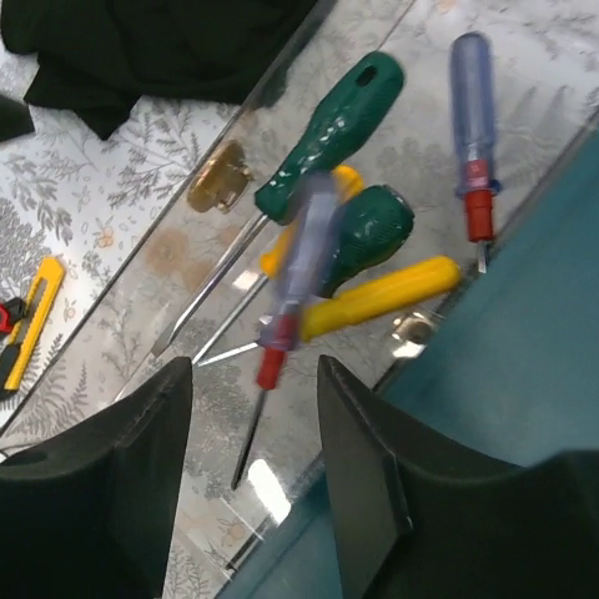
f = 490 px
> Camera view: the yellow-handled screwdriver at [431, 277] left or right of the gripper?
Right
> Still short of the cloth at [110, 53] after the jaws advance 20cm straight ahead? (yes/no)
Yes
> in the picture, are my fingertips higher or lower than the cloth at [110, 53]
Lower
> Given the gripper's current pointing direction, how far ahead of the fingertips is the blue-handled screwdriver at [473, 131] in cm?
13.0cm
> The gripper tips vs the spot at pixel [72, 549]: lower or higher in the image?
Higher
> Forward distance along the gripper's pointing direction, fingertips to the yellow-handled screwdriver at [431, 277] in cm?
7.4cm
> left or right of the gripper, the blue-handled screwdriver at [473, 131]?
Right
